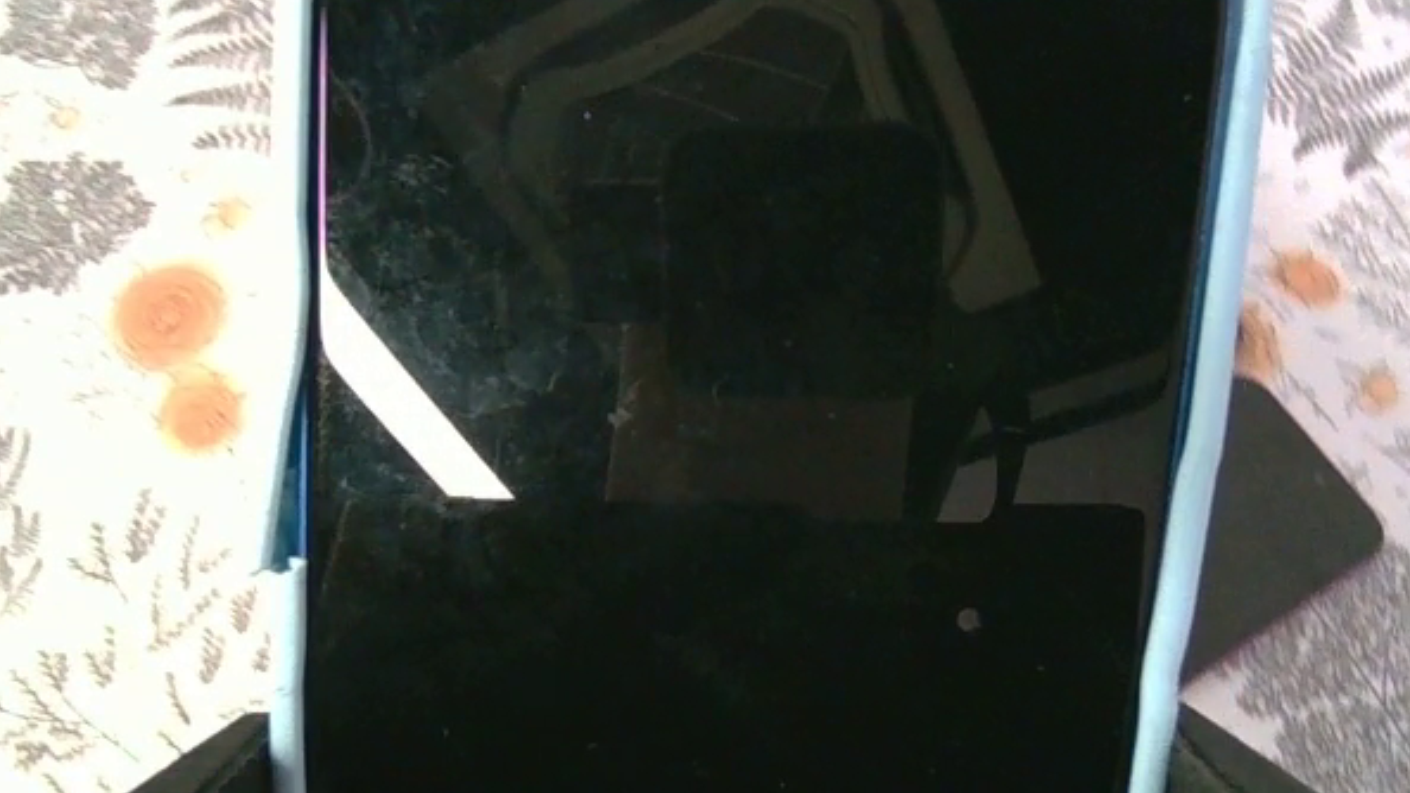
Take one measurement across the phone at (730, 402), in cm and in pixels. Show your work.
Real span ≈ 7.4 cm
Opposite edges: (310, 399), (1224, 407)
Apparent span = √((1224 − 310)² + (407 − 399)²) = 914 px
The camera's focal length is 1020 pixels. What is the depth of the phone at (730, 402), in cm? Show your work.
Distance from the camera = focal length × real span ÷ apparent span = 1020 × 7.4 ÷ 914 = 8.3 cm
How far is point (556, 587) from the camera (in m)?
0.082
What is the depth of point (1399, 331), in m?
0.349
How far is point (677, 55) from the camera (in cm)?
7.9
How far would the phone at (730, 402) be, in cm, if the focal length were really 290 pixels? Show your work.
Distance from the camera = focal length × real span ÷ apparent span = 290 × 7.4 ÷ 914 = 2.3 cm
